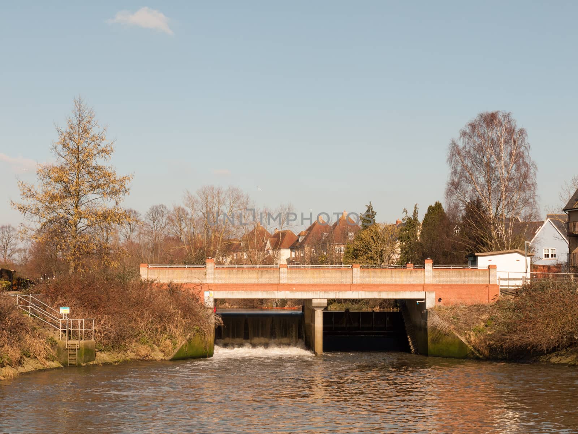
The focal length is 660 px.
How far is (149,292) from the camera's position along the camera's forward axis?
129 feet

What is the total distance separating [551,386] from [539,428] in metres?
8.01

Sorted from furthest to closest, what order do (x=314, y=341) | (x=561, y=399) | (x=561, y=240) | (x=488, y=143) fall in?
(x=561, y=240)
(x=488, y=143)
(x=314, y=341)
(x=561, y=399)

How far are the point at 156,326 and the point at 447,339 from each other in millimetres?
17199

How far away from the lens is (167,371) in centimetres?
3297

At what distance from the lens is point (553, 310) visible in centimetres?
3559

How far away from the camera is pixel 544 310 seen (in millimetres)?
36000

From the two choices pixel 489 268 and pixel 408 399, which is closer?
pixel 408 399

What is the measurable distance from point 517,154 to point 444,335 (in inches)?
687

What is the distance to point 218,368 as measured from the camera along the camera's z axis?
34.8 metres

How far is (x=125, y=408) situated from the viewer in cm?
2352

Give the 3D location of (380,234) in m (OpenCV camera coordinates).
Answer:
(9.84, 1.88, 70.69)

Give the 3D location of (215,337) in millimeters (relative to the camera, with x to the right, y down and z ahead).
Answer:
(-5315, 8711, 47750)

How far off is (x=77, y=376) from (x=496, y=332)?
75.9 feet

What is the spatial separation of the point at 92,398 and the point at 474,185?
3448cm

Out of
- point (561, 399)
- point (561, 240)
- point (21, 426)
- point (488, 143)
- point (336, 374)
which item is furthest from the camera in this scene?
point (561, 240)

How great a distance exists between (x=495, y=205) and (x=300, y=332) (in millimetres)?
17685

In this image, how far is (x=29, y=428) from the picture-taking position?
20.4 m

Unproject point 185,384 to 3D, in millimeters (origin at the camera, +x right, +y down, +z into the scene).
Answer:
(-4546, 7329, 28906)

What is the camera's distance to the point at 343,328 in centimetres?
5062

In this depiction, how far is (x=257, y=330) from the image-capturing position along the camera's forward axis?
4772cm

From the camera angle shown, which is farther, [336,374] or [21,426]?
[336,374]

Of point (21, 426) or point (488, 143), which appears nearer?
point (21, 426)
